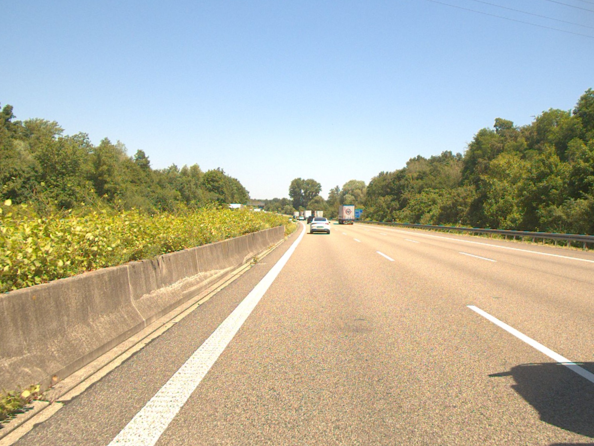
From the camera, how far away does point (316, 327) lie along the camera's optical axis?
908 centimetres

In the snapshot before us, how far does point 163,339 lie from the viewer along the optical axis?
8.28 meters

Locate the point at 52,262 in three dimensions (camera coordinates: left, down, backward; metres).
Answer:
(2.48, 0.38, -6.76)

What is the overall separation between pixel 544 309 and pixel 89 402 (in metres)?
7.88

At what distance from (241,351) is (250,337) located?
83 centimetres

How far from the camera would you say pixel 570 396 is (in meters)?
5.54

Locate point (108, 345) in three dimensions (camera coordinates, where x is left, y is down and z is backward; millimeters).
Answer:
(2111, 1315, -7441)

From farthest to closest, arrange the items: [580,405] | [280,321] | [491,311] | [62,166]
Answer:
[62,166] → [491,311] → [280,321] → [580,405]

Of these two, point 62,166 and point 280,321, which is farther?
point 62,166

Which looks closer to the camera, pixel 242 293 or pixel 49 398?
pixel 49 398

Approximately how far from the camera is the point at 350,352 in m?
7.39

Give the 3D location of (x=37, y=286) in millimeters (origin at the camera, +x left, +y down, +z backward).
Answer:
(2541, 596, -6529)

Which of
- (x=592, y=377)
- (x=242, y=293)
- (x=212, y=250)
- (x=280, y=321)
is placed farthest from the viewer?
(x=212, y=250)

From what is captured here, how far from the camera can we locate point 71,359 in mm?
6450

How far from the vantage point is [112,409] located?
211 inches

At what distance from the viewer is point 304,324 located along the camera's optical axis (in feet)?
30.7

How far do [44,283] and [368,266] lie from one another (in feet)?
47.4

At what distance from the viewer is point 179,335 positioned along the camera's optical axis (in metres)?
8.49

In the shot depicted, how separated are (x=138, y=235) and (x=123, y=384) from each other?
4.01 m

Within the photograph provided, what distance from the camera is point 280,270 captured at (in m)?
18.9

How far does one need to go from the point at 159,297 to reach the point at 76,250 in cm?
273

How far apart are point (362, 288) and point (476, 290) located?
2.47 meters

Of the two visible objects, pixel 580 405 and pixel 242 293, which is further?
pixel 242 293
